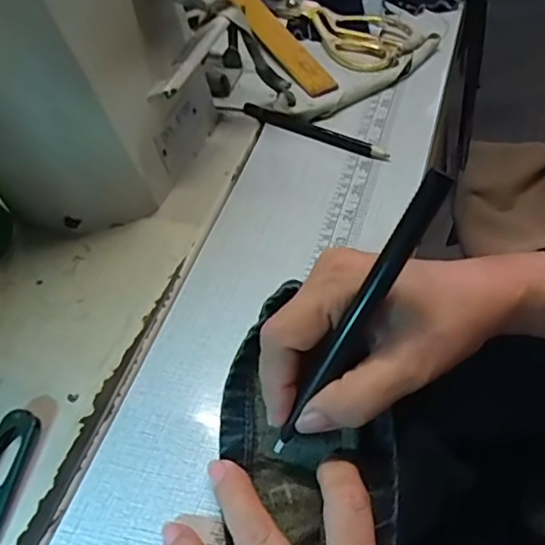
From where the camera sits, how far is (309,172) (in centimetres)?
40.5

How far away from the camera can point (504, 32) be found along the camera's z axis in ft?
6.05

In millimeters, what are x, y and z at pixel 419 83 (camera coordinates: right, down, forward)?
(118, -149, 456)

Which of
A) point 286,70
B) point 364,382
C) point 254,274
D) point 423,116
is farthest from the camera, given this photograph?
point 286,70

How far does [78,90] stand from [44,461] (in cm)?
19.0

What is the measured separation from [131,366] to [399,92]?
0.29 m

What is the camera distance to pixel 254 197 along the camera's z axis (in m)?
0.39

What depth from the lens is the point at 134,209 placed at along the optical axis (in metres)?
0.39

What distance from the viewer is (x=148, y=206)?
1.279ft

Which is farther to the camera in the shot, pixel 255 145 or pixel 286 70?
pixel 286 70

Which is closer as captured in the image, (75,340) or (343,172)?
(75,340)

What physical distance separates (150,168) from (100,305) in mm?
95

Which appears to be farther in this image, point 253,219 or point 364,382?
point 253,219

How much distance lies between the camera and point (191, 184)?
41.2 centimetres

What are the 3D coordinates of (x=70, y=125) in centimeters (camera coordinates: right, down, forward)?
(-10.6, -7.6, 33.7)

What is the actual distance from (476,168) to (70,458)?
2.654 ft

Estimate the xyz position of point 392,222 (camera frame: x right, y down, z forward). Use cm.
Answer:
(7.8, -3.1, 35.9)

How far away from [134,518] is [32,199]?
21.7 cm

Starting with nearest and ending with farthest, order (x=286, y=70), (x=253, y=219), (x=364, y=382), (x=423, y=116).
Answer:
(x=364, y=382)
(x=253, y=219)
(x=423, y=116)
(x=286, y=70)

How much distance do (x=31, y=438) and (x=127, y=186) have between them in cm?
16.3

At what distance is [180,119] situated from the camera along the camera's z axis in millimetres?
409

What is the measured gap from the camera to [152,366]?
1.012 ft

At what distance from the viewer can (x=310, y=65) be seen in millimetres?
486
